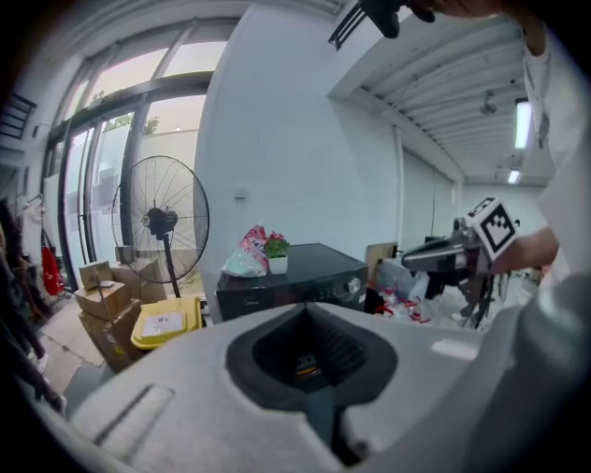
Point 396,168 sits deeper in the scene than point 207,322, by 31.0 centimetres.
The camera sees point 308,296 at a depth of 45.9 centimetres.
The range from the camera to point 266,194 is 106.8 centimetres.
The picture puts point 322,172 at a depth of 117.8 centimetres.
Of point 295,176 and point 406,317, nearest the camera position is point 406,317.
